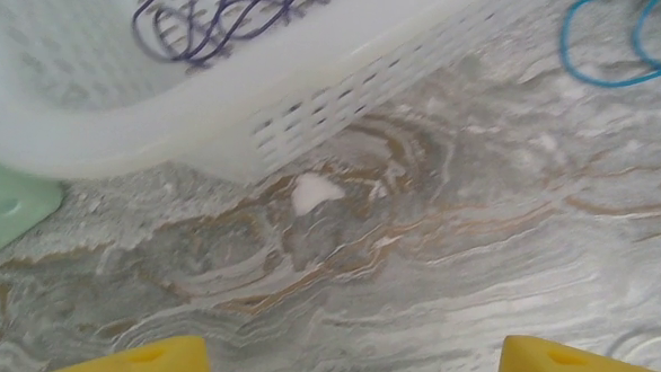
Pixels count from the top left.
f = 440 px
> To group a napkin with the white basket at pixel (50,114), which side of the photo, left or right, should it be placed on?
left
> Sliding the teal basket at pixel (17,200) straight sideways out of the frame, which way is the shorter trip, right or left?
left
